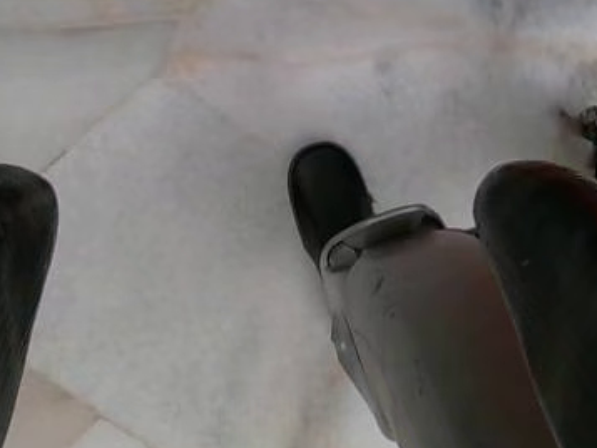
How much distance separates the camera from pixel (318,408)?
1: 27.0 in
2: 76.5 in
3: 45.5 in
1
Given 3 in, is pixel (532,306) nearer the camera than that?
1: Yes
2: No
2
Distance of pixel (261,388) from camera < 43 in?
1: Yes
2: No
1
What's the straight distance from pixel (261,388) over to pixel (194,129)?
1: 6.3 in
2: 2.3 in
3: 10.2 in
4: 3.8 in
3
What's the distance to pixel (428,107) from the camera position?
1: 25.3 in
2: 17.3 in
1
